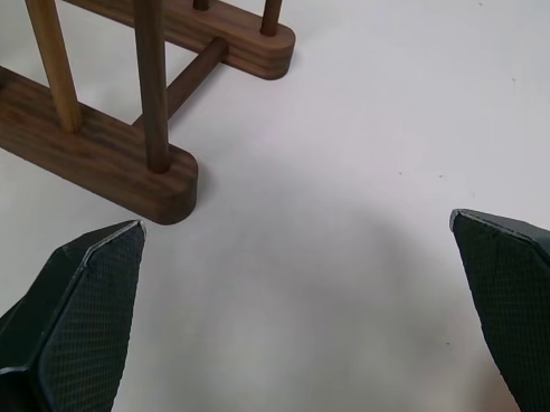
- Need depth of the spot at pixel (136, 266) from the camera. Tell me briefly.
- About 9.5cm.
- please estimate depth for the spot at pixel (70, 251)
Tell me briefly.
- Roughly 7.4cm.
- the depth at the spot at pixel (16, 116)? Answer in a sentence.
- It's roughly 15.7cm from the lens.
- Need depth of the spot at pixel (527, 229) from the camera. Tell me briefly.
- 8.2cm, roughly.
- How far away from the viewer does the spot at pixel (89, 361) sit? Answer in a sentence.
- It's 6.8cm away.
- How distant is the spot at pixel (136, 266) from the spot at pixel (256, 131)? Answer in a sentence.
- My estimate is 11.0cm.
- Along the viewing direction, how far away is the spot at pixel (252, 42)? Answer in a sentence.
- The camera is 20.9cm from the spot at pixel (252, 42).
